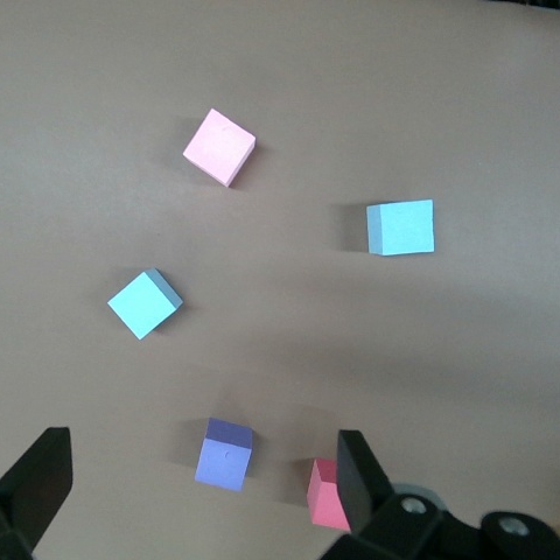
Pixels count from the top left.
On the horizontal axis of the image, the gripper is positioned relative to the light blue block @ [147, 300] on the right.
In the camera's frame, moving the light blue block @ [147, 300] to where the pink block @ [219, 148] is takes 0.087 meters to the right, 0.175 meters up and 0.024 meters back.
